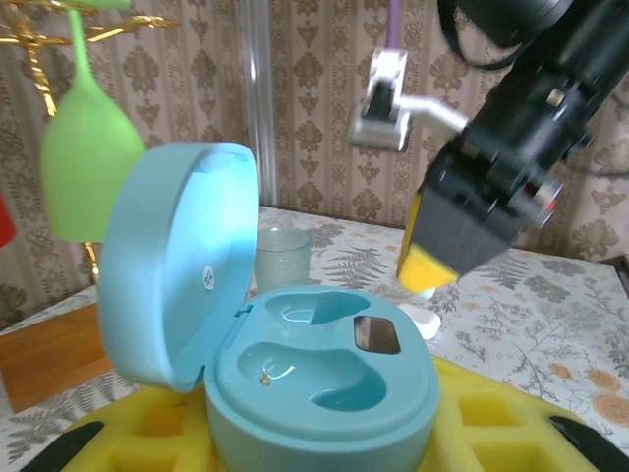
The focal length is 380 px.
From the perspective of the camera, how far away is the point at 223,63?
0.756 meters

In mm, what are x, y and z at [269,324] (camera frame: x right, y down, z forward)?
(-10, 18, 77)

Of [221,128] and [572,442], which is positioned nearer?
[572,442]

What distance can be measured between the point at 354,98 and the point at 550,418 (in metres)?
0.771

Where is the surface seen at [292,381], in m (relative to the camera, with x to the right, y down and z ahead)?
(-0.004, 0.025, 0.067)

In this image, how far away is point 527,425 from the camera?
0.059 meters

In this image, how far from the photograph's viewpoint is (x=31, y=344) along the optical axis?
41.3cm

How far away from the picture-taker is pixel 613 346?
17.10 inches

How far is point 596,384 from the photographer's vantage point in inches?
14.99

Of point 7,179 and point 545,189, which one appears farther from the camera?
point 7,179

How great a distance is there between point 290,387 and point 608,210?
76.2 cm

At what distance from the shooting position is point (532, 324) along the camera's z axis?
0.472 meters

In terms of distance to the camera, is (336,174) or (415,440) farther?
(336,174)

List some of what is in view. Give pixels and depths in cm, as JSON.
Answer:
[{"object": "light blue charging case", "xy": [324, 383], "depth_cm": 6.7}]

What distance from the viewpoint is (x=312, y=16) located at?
747 millimetres

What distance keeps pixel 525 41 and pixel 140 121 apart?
1.874 feet

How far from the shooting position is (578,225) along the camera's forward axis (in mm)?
668
